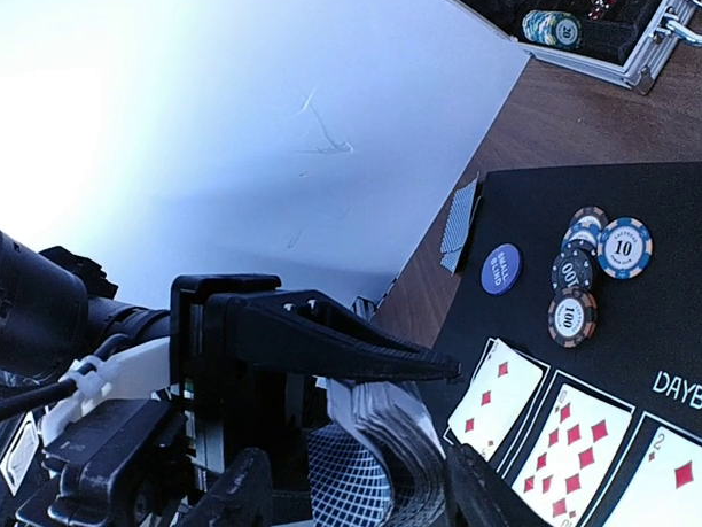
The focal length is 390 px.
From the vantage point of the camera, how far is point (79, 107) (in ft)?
1.403

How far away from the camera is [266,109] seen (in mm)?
478

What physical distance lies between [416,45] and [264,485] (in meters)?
0.499

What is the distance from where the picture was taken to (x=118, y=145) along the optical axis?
0.471m

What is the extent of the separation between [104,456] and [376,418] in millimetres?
68

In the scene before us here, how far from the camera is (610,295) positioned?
8.34 inches

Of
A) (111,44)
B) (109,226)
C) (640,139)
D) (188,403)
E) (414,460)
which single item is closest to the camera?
(414,460)

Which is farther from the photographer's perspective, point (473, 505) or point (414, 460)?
point (414, 460)

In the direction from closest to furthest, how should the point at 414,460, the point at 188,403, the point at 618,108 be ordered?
the point at 414,460 → the point at 188,403 → the point at 618,108

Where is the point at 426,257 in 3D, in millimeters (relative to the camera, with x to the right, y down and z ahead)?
(94, -7, 480)

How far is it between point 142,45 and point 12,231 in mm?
406

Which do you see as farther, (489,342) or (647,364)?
(489,342)

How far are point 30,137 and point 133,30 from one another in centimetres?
23.3

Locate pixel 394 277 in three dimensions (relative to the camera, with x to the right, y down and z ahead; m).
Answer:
(0.069, 0.022, 0.627)

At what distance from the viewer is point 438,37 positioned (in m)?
0.435

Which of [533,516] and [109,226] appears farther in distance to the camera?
[109,226]

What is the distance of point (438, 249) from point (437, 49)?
0.851ft

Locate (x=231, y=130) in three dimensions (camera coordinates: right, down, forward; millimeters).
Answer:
(-162, -179, 488)

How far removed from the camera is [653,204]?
19.3cm

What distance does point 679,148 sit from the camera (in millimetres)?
187

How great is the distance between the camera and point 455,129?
0.500 metres

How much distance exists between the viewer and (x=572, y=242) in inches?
9.65

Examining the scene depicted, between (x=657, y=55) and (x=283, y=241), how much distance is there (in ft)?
1.716
